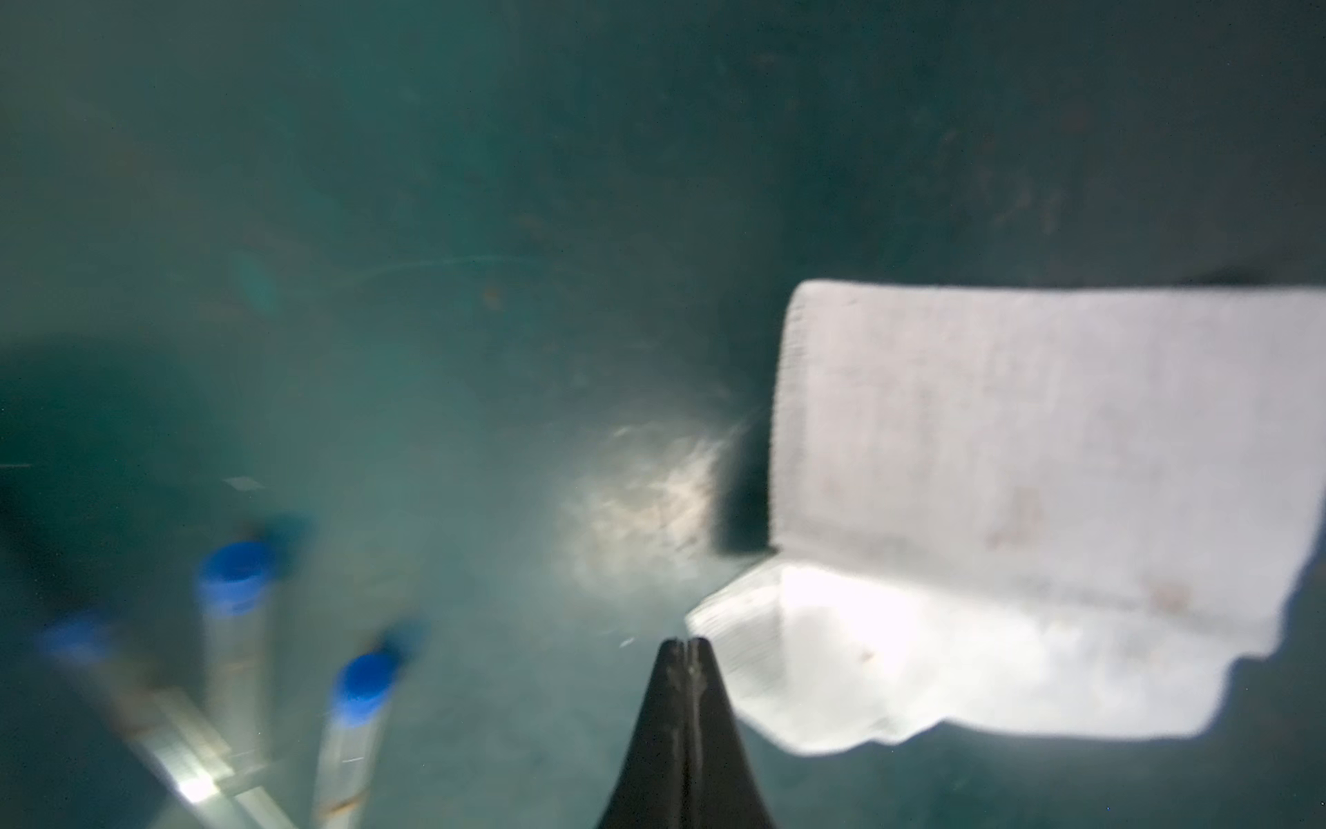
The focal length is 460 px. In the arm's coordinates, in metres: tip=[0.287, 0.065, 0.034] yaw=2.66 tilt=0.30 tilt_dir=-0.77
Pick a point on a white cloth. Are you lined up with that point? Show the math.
White cloth: at (1047, 473)
Spot straight below the gripper: (719, 603)
Error right in the picture ~ 0.054 m
Error up in the picture ~ 0.044 m
Picture right, in the arm's axes = (cos(yaw), sin(yaw)) = (cos(2.66), sin(2.66)) = (-0.886, 0.463)
Picture up, in the arm's axes = (-sin(yaw), cos(yaw)) = (-0.463, -0.886)
Move = error right * picture right + error up * picture up = 0.054 * (-0.886, 0.463) + 0.044 * (-0.463, -0.886) = (-0.068, -0.014) m
New position = tip + move = (0.287, 0.065) + (-0.068, -0.014) = (0.219, 0.051) m
Length of the move = sqrt((-0.068)**2 + (-0.014)**2) = 0.069 m
Lined up (within 0.02 m)? 0.069 >= 0.02, so no
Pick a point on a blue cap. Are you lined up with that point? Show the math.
Blue cap: at (237, 568)
Spot straight below the gripper: (719, 603)
Error right in the picture ~ -0.158 m
Error up in the picture ~ -0.021 m (measured parallel to the ground, though from here the point appears above the landing spot)
Picture right, in the arm's axes = (cos(yaw), sin(yaw)) = (cos(2.66), sin(2.66)) = (-0.886, 0.463)
Picture up, in the arm's axes = (-sin(yaw), cos(yaw)) = (-0.463, -0.886)
Move = error right * picture right + error up * picture up = -0.158 * (-0.886, 0.463) + (-0.021) * (-0.463, -0.886) = (0.150, -0.055) m
New position = tip + move = (0.287, 0.065) + (0.150, -0.055) = (0.437, 0.010) m
Length of the move = sqrt(0.150**2 + (-0.055)**2) = 0.160 m
Lined up (within 0.02 m)? 0.160 >= 0.02, so no
